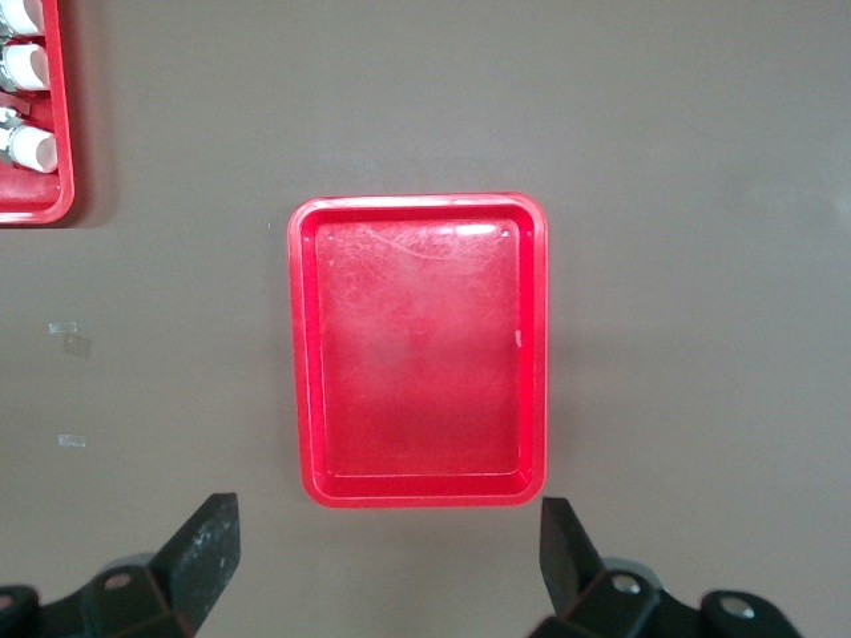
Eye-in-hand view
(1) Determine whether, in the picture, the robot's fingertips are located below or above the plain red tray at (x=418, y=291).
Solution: below
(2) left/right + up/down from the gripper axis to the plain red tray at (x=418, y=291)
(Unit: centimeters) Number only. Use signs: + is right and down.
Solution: (0.3, -4.5)
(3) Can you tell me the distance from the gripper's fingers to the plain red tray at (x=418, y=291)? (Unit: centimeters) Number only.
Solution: 40.8
